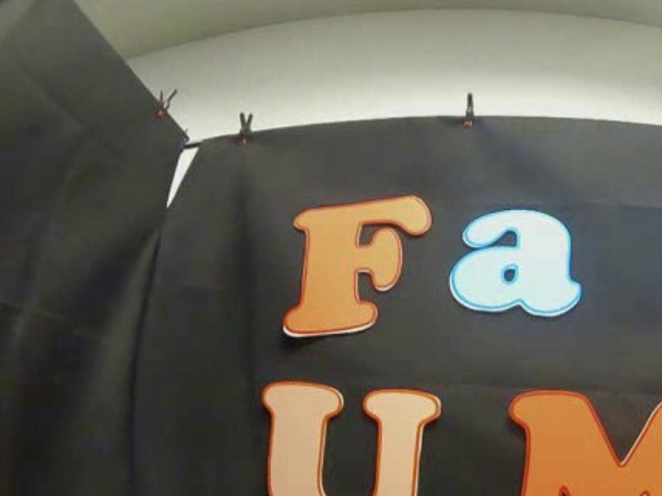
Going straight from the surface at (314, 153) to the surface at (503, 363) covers 68 centimetres.
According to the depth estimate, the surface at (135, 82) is 102 centimetres from the camera.
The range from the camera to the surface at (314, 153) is 109 centimetres.
